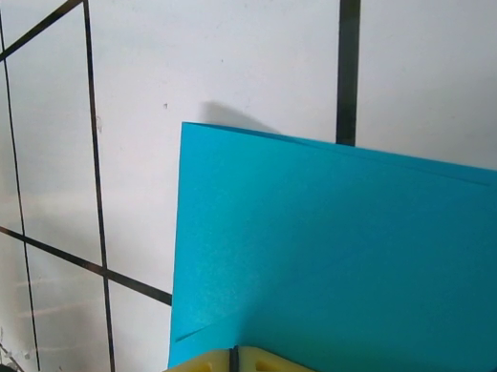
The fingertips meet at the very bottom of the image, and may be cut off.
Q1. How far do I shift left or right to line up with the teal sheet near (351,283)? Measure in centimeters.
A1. right: 2.0 cm

